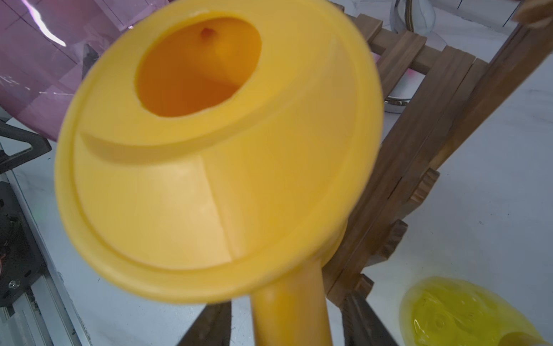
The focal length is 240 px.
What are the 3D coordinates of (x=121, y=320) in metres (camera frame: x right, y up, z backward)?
(-0.200, -0.178, -0.325)

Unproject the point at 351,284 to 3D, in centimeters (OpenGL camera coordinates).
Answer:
(4.8, -6.6, -15.2)

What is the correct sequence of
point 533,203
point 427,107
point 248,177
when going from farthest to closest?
point 533,203 > point 427,107 > point 248,177

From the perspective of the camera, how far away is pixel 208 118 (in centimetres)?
6.9

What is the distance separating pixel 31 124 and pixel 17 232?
0.35m

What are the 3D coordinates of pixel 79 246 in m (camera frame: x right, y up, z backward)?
(-0.056, -0.020, -0.072)

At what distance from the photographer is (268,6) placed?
85 mm

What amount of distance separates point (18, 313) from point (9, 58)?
0.40m

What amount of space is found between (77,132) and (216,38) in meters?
0.06

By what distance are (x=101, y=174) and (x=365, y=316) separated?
9.1 cm

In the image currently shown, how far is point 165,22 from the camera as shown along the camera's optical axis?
0.09m

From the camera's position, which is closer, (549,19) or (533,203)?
(549,19)

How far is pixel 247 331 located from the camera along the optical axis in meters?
0.29

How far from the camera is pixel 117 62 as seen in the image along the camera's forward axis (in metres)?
0.09

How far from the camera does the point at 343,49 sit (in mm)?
72

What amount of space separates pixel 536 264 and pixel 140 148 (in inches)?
15.15

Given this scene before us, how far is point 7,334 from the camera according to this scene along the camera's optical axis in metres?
0.35

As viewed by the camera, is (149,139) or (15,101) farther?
(15,101)

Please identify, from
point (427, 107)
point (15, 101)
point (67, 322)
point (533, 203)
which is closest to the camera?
point (15, 101)

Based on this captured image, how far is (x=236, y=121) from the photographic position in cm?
6.6

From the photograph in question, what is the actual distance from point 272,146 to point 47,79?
0.518 ft

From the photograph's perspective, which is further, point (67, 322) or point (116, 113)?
point (67, 322)

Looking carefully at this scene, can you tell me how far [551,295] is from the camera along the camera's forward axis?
0.24 meters
